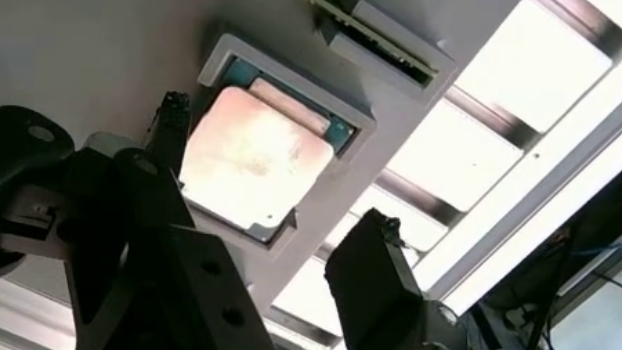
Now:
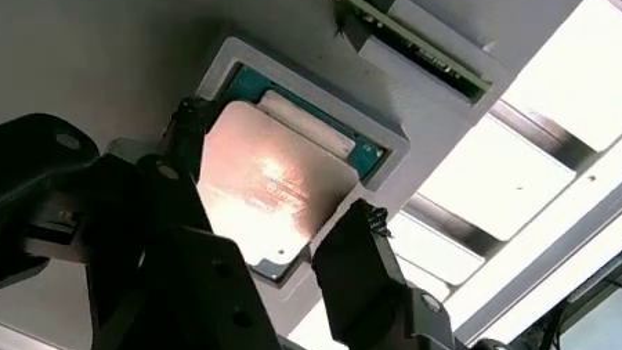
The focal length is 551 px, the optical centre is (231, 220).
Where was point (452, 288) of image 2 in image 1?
[421, 254]
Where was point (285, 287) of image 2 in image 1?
[273, 248]
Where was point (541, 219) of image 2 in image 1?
[495, 192]
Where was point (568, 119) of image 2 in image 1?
[512, 104]
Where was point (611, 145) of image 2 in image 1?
[551, 127]
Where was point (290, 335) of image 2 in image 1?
[279, 300]
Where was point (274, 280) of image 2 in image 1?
[264, 242]
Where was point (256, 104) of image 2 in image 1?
[247, 89]
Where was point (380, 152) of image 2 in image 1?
[352, 130]
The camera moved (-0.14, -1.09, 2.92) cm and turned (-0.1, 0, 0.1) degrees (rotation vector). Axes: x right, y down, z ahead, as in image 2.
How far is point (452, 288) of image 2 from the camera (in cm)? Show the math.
In image 1: (421, 254)
Lens distortion: small
With the camera's turn undone = (421, 254) rotated by (0.1, 0, -0.1) degrees = (421, 253)
Parallax in y = 253 - 288 = -35 px
Pixels from centre = 253 - 220 = 33 px
Depth = (focal length * move down - pixels from centre * move ahead) / parallax = (551 * (-1.09) - 33 * 2.92) / (-35) = (-600.59 - 96.36) / (-35) = -696.95 / (-35) = 19.9 cm
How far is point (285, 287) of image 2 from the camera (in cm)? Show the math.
In image 1: (273, 248)
Lens distortion: small
With the camera's turn undone = (273, 248) rotated by (0.1, 0, -0.1) degrees = (273, 247)
Parallax in y = 247 - 287 = -40 px
Pixels from centre = 247 - 220 = 27 px
Depth = (focal length * move down - pixels from centre * move ahead) / parallax = (551 * (-1.09) - 27 * 2.92) / (-40) = (-600.59 - 78.84) / (-40) = -679.43 / (-40) = 17.0 cm
